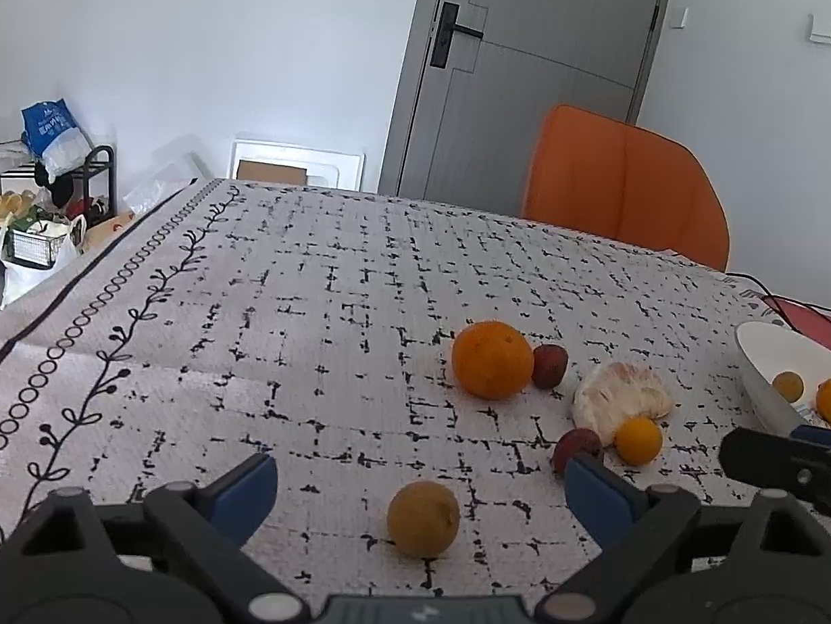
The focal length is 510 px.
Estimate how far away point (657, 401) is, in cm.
27.6
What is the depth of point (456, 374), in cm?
25.9
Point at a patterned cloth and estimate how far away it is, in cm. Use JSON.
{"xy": [291, 324], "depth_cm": 27.9}
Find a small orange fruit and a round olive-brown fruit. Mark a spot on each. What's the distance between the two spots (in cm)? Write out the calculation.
Small orange fruit: at (490, 354), depth ≈ 25.0 cm
Round olive-brown fruit: at (422, 513), depth ≈ 16.6 cm
Offset in the image plane ≈ 6.2 cm
Depth offset = 25.0 − 16.6 = 8.4 cm
Total distance = √(offset in the image plane² + depth offset²) = √(6.2² + 8.4²) = 10.4 cm
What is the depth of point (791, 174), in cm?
94.8
